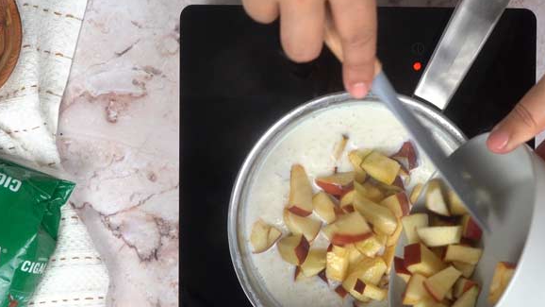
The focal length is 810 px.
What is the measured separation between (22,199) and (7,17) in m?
0.24

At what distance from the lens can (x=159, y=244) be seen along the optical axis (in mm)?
1139

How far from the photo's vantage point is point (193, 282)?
1041 mm

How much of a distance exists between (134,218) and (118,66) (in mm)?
211

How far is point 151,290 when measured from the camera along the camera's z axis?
1138 millimetres

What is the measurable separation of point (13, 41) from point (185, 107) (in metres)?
0.24

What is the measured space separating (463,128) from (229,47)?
1.03 feet

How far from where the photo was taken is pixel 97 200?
1.15 m

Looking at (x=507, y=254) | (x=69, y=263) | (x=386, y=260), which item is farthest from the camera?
(x=69, y=263)

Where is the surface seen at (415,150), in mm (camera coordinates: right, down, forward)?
(170, -4, 952)

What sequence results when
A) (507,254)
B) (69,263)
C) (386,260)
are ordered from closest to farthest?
(507,254) < (386,260) < (69,263)

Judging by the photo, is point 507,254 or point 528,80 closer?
point 507,254

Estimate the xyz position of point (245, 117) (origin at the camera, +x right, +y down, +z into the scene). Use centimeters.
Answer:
(-3, -5, 105)

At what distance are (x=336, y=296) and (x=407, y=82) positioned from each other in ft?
0.92

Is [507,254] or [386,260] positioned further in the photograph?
[386,260]

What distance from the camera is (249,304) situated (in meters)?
1.03

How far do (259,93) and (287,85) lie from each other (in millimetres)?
36

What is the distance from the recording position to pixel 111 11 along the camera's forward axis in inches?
46.0

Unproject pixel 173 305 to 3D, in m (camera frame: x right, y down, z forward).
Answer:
(-0.14, 0.21, 1.13)

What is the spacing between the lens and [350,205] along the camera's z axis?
95 cm

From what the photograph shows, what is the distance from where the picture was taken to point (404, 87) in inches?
40.0

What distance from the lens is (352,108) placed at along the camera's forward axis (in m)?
0.98

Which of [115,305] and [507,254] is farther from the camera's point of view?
[115,305]
